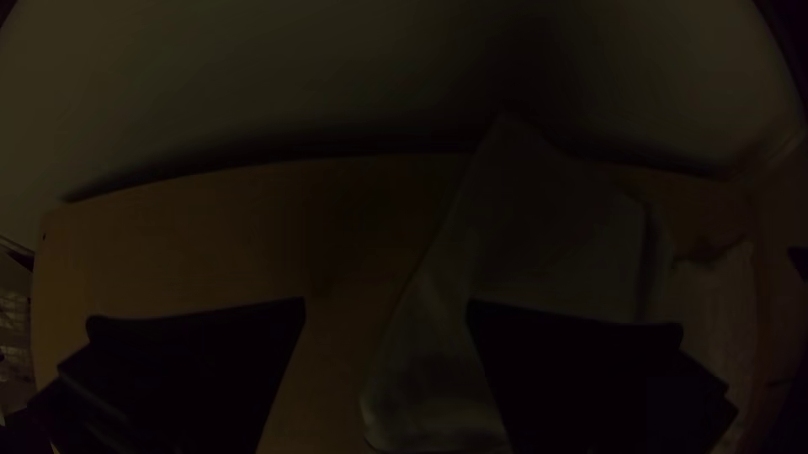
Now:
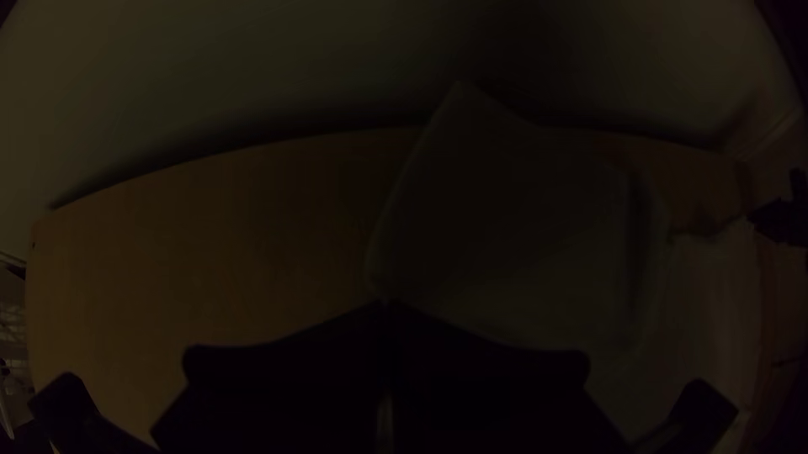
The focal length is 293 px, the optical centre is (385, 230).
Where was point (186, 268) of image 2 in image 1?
[218, 276]
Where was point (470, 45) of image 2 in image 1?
[499, 84]
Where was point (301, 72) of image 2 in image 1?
[344, 97]
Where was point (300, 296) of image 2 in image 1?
[336, 308]
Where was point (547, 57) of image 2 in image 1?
[565, 97]
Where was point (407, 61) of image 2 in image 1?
[442, 95]
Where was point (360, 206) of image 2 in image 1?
[394, 228]
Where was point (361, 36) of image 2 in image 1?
[404, 69]
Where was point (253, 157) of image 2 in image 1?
[290, 173]
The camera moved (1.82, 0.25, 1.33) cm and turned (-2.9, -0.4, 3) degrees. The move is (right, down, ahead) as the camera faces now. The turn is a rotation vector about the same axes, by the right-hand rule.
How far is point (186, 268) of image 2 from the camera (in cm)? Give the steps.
Same point in image 1: (218, 276)
Lens distortion: too large to triangulate
Estimated depth ≈ 13.4 cm
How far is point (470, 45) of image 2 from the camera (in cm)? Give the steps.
Same point in image 1: (499, 84)
Lens distortion: too large to triangulate
Estimated depth ≈ 13.2 cm
